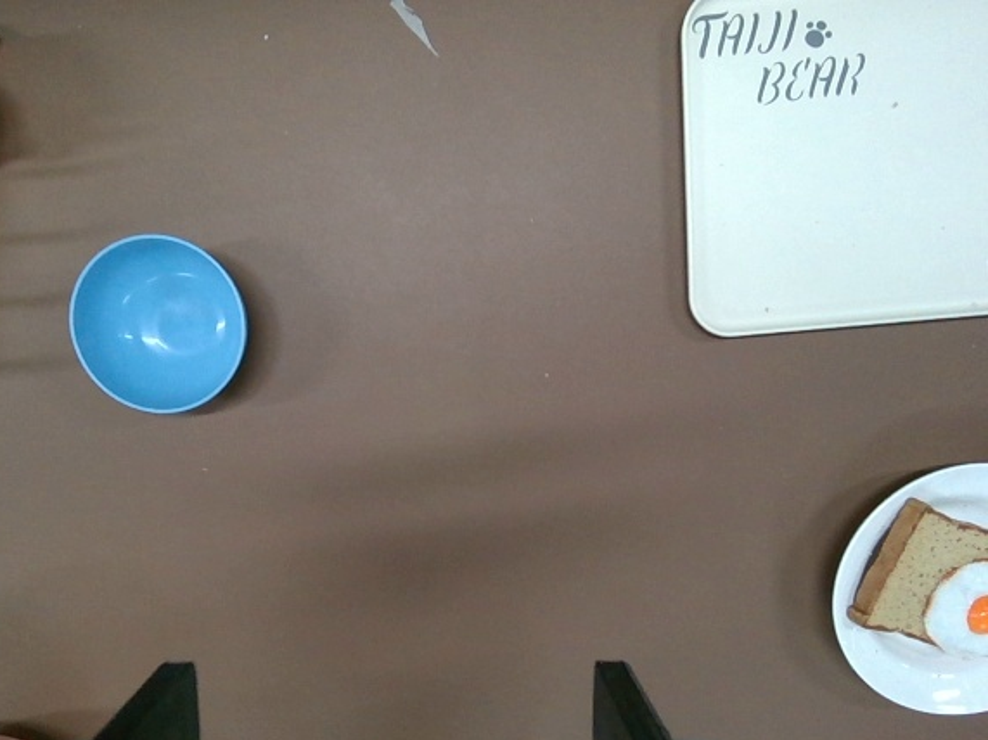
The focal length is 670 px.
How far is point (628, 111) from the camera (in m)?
0.526
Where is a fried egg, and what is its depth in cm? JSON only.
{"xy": [955, 618], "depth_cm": 55.7}
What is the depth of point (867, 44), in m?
0.513
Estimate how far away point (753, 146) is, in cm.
52.7
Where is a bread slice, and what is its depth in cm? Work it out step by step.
Position in the image: (928, 543)
Edges: (890, 629), (952, 519)
Size in pixels = √((952 − 890)² + (629 − 519)²) = 126 px
Real size ≈ 10.3 cm
Depth = focal length × real size ÷ size in pixels = 670 × 10.3 ÷ 126 = 54.8 cm
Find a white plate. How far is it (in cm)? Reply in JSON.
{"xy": [931, 682], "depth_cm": 57.5}
